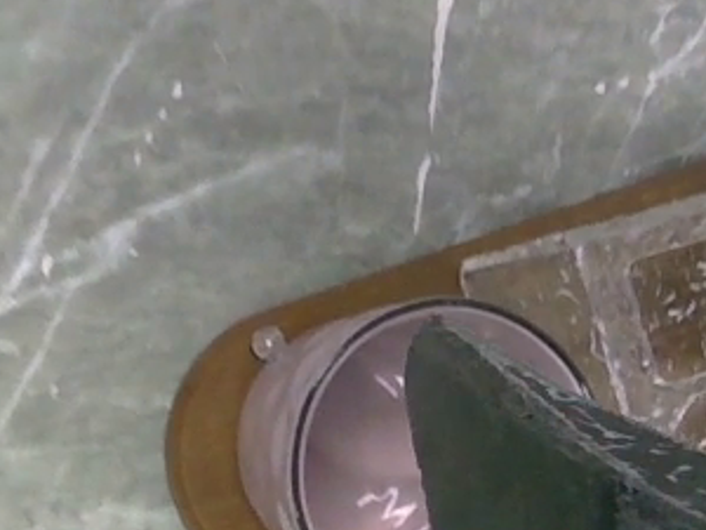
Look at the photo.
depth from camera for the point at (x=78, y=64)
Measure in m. Approximately 0.366 m.
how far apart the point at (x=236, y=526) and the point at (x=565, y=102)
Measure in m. Approximately 0.213 m.
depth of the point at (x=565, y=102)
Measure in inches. Approximately 16.8 in.
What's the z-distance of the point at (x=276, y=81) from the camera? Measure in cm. Approximately 39.0 cm.
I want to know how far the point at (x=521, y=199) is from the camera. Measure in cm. Approximately 41.8 cm.
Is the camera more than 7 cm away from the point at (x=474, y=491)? Yes.
